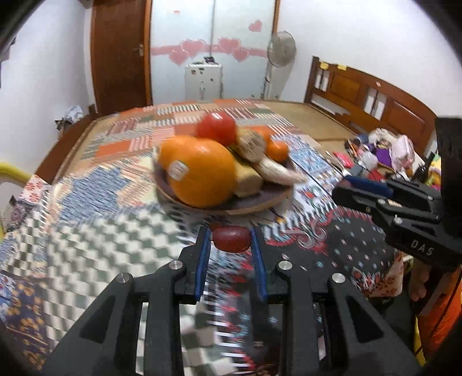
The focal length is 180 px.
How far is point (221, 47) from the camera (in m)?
1.57
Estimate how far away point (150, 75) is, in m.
1.54
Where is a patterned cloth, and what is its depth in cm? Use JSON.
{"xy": [101, 222], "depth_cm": 17.1}
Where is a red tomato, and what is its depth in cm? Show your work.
Pixel: (217, 125)
Edge pixels: (200, 120), (236, 132)
Apparent size = √((236 − 200)² + (132 − 120)²) = 38 px
Real size ≈ 4.1 cm
Distance = focal length × real size ÷ apparent size = 180 × 4.1 ÷ 38 = 19.4 cm
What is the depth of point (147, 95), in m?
1.65
